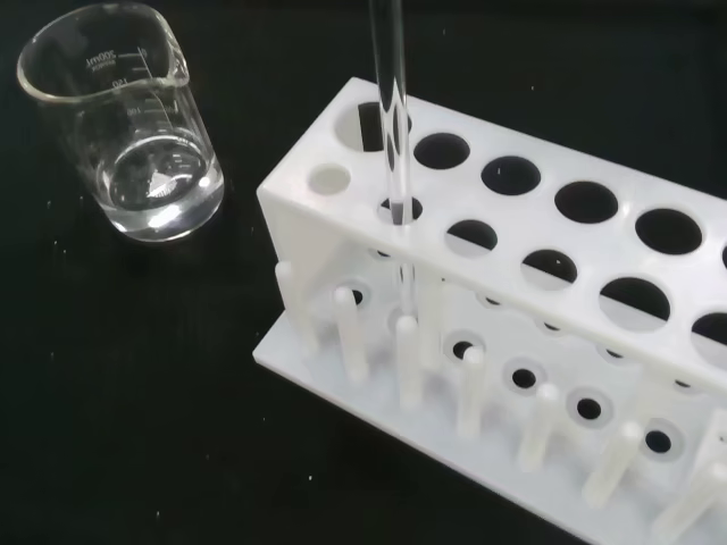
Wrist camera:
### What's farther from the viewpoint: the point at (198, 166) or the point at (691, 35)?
The point at (691, 35)

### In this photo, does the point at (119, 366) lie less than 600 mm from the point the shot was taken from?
Yes

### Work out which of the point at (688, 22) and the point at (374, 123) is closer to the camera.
The point at (374, 123)

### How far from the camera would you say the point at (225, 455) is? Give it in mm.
About 296 mm

